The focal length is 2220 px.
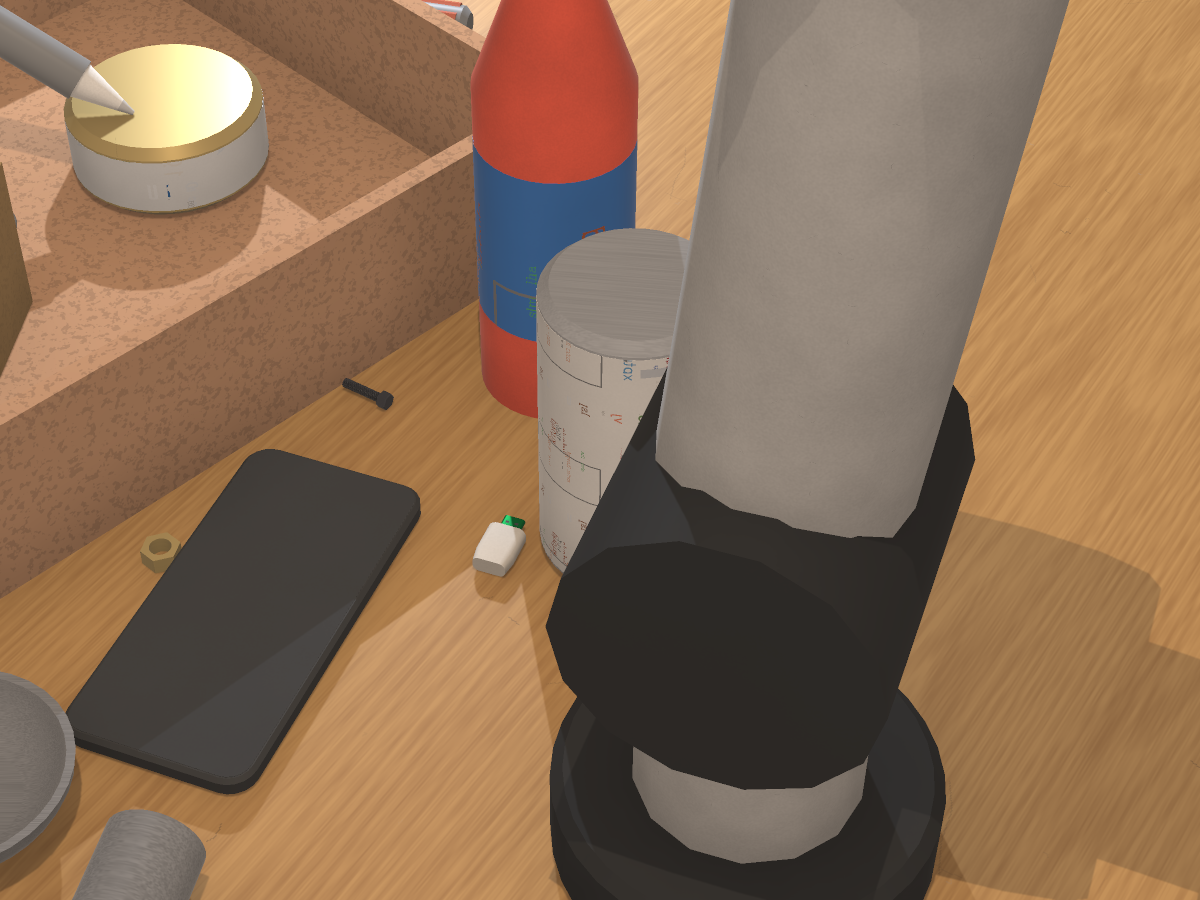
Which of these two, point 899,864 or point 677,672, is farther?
point 899,864

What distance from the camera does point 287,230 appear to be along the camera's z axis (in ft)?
3.09

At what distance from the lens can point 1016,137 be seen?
1.634 feet

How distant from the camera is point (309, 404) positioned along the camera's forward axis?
0.87m

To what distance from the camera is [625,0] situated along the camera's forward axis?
107.8 cm

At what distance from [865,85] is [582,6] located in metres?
0.30

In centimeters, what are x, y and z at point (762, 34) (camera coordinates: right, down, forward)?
(3.5, -9.0, 48.0)

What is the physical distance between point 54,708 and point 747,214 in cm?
33.7

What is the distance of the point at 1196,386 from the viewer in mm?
882

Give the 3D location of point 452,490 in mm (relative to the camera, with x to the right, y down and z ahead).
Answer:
(-56, 15, 836)

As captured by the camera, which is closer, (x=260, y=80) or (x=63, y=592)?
(x=63, y=592)

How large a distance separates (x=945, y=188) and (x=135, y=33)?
0.65 metres

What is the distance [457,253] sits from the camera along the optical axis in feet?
2.92

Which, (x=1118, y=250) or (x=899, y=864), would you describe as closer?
(x=899, y=864)

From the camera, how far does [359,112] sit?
100.5cm

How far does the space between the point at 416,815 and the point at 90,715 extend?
0.384ft

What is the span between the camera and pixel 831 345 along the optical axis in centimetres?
52.3
